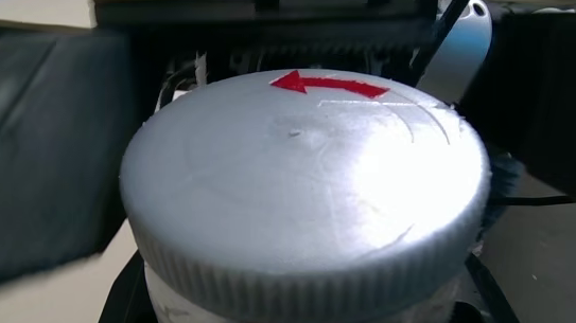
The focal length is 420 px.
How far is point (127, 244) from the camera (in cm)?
34.5
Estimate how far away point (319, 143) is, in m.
0.07
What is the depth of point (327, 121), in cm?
7.7
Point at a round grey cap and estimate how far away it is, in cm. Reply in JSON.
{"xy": [306, 197], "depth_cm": 6.3}
